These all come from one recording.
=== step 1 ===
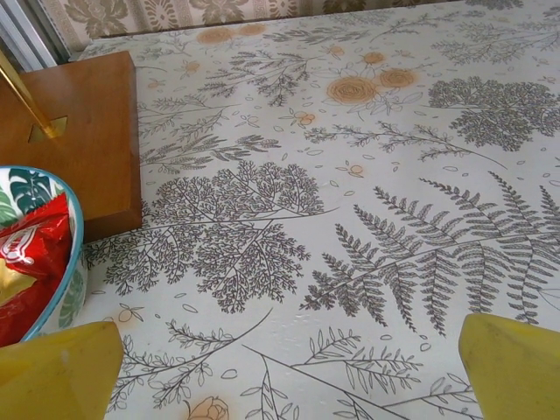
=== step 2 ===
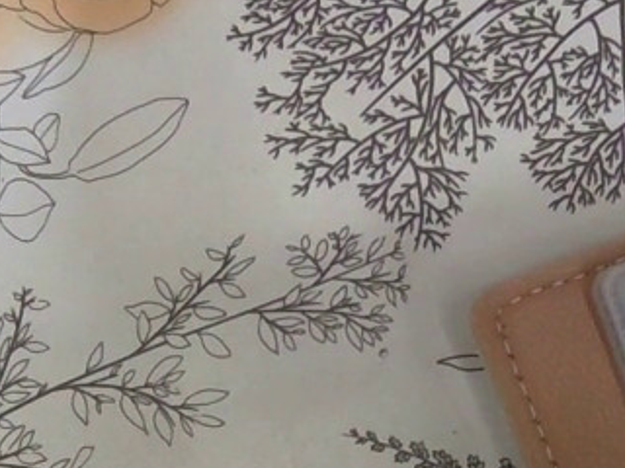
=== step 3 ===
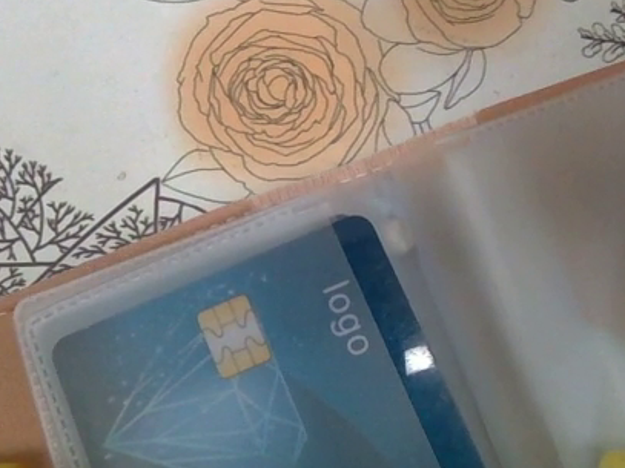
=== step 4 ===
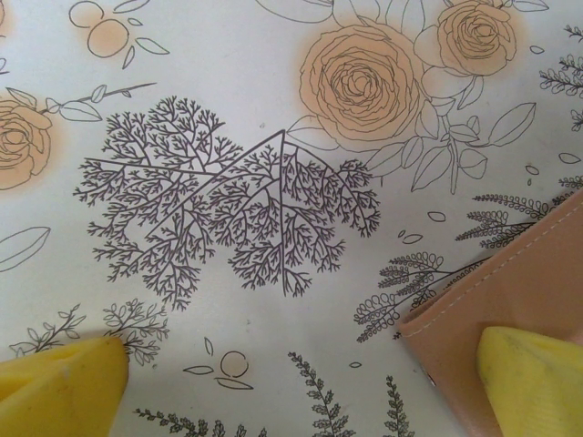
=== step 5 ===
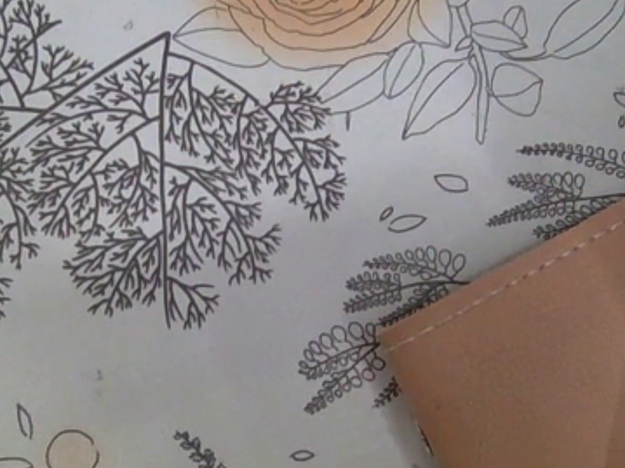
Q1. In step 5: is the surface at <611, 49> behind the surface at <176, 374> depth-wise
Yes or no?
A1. yes

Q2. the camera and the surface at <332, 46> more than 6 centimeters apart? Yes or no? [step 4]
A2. yes

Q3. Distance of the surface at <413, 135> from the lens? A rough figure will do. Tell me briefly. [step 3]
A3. The camera is 11 centimeters from the surface at <413, 135>.

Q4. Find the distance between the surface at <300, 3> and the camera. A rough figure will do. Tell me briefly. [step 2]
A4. 12 centimeters, roughly.

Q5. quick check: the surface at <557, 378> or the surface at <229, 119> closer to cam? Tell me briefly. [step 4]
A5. The surface at <557, 378> is closer.

